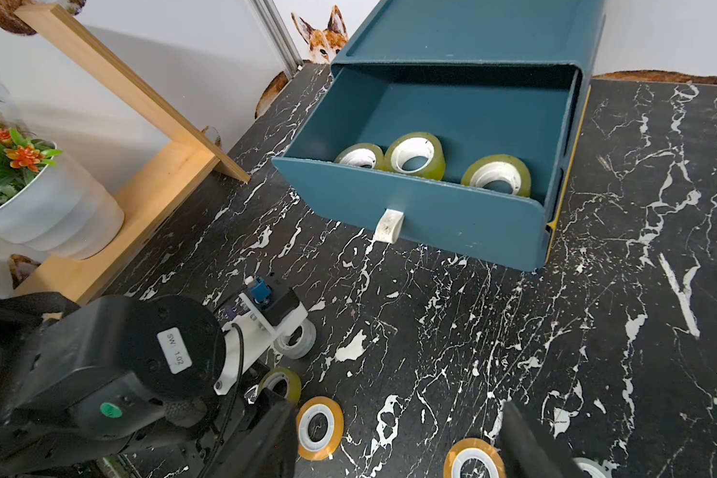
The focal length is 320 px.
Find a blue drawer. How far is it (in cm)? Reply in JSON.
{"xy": [427, 220], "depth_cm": 20.9}
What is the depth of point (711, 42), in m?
0.418
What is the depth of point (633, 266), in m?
0.335
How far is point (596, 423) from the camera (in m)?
0.278
